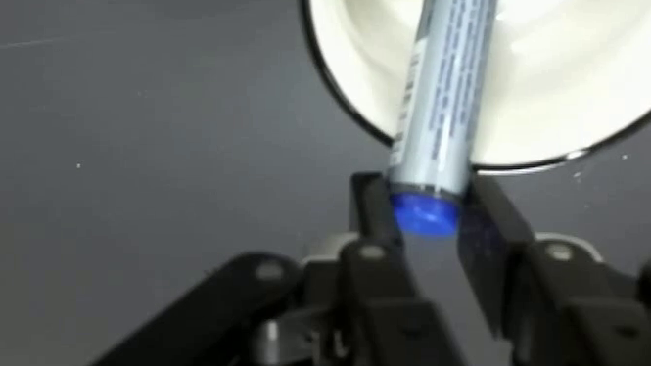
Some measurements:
- distance between the grey-blue marker at (456, 21) and point (23, 16): 167 mm
- distance between point (404, 296) and point (500, 228): 39 mm
- distance between point (605, 200) and point (125, 166): 190 mm
- distance between point (356, 165) and point (284, 49): 56 mm
